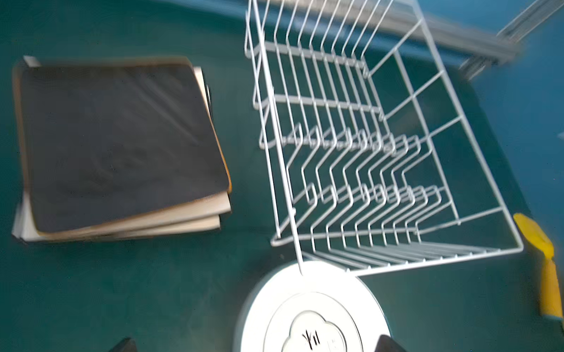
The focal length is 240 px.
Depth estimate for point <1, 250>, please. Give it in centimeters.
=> 20.4
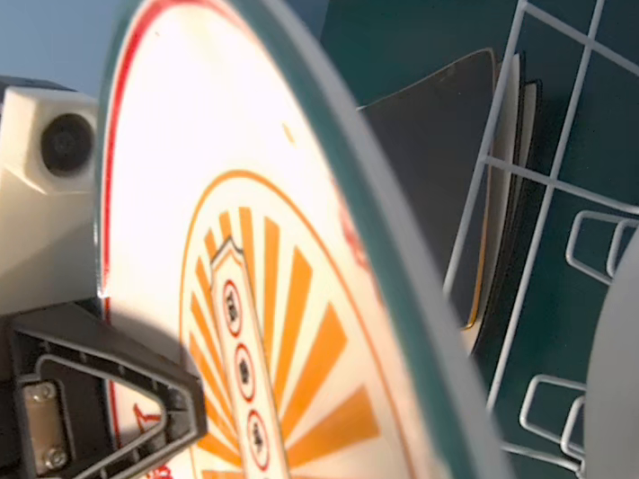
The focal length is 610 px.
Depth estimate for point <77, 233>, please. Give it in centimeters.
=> 22.4
